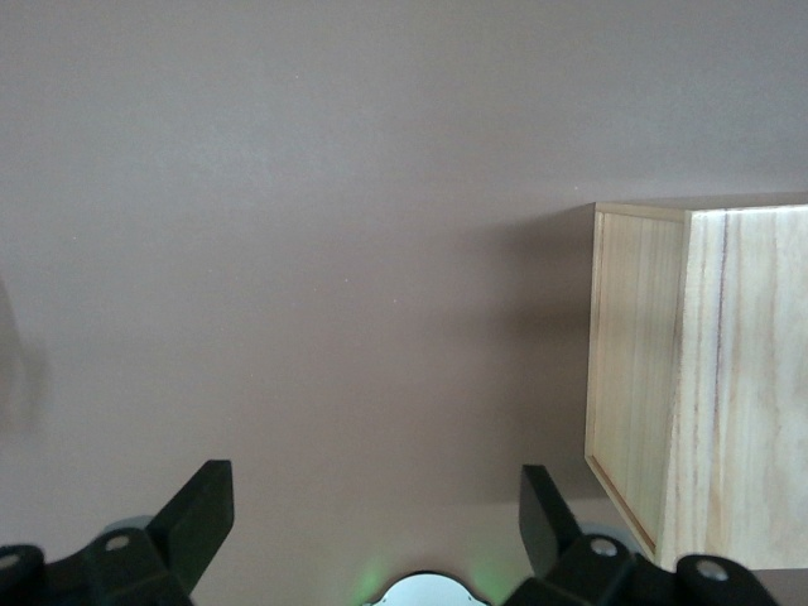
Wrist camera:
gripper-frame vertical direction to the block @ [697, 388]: down
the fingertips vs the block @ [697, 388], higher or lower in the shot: lower
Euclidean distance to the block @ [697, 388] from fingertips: 37 cm
